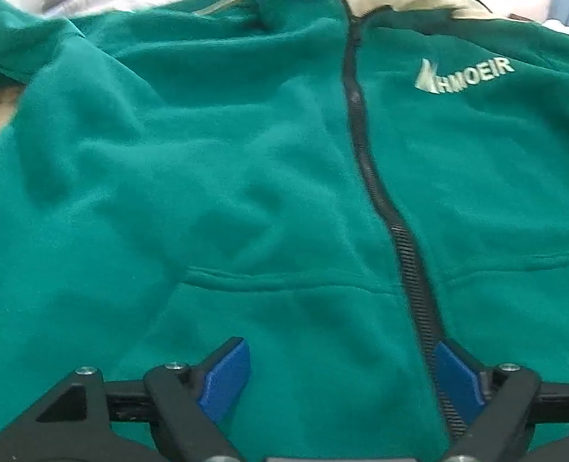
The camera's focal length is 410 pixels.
For the green zip hoodie at pixel (x=247, y=172) versus the pale chest logo at pixel (x=464, y=77), closer to the camera is the green zip hoodie.
The point at (x=372, y=325) lies at roughly 7 in from the camera.
Along the camera's viewing axis, the point at (x=530, y=301) is 8 in out.
Along the camera's viewing axis, the point at (x=54, y=351) is 6 in out.
In this image, the depth of the point at (x=105, y=16) is roughly 13 in.
